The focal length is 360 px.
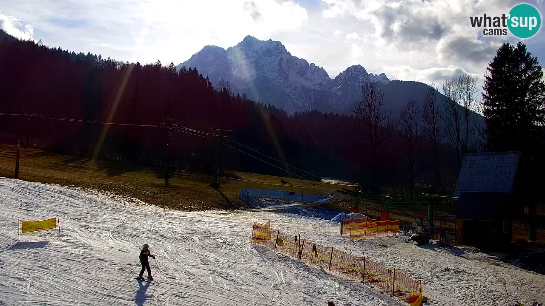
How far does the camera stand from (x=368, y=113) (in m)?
73.1

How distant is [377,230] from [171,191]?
24672 mm

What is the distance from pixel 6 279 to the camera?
50.7 feet

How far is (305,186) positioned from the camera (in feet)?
213

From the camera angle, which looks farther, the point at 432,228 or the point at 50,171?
the point at 50,171

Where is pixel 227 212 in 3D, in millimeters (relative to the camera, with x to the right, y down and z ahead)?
(-4896, 6521, 39594)

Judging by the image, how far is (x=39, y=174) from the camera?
133 ft

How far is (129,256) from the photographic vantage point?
20359mm

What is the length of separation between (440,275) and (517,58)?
3712cm

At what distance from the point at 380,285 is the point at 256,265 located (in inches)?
276

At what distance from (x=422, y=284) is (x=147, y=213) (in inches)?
924

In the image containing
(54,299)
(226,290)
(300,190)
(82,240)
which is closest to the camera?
(54,299)

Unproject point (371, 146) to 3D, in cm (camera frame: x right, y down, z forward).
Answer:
(2073, -139, 7638)

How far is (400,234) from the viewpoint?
1401 inches

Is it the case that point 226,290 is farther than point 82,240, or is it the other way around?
point 82,240

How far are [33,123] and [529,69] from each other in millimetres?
87087

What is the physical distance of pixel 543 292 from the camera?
20578 mm

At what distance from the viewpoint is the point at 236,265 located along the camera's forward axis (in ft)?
69.3

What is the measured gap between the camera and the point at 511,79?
46.3m

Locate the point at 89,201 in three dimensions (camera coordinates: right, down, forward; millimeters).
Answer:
(-16716, 4446, 33125)

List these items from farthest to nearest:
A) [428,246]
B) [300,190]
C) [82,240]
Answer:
[300,190], [428,246], [82,240]

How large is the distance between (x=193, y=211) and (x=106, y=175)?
1894cm

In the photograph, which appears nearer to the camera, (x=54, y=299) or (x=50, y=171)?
(x=54, y=299)
